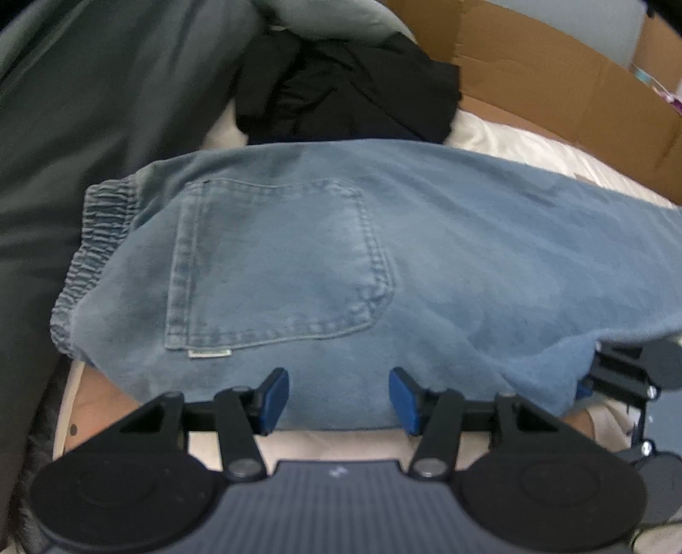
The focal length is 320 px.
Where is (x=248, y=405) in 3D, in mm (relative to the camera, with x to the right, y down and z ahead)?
(-30, 37, 98)

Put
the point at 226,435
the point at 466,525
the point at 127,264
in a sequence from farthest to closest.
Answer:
the point at 127,264
the point at 226,435
the point at 466,525

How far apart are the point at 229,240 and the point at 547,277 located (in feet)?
0.93

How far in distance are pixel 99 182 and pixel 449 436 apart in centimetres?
31.9

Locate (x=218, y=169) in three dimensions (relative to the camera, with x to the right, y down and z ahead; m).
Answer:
(-0.109, -0.111, 0.255)

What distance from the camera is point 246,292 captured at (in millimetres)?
226

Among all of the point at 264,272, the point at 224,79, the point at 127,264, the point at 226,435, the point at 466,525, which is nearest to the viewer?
the point at 466,525

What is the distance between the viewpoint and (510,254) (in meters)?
0.26

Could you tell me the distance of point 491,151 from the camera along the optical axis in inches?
14.21

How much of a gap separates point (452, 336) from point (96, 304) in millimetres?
242

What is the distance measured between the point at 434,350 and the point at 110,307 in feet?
0.71

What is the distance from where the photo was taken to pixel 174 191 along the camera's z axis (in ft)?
0.78

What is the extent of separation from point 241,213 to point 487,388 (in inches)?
9.29

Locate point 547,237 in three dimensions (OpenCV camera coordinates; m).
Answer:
(0.218, -0.060, 0.281)

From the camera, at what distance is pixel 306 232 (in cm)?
25.3

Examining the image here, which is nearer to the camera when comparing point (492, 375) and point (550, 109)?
point (492, 375)

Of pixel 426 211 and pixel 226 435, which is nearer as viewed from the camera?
pixel 226 435

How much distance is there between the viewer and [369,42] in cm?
31.1

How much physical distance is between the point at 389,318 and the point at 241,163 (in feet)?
0.62

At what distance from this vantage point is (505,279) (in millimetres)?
245

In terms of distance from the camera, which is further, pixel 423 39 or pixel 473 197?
pixel 423 39

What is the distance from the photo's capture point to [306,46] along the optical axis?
314 mm

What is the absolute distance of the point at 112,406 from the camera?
7.83 inches
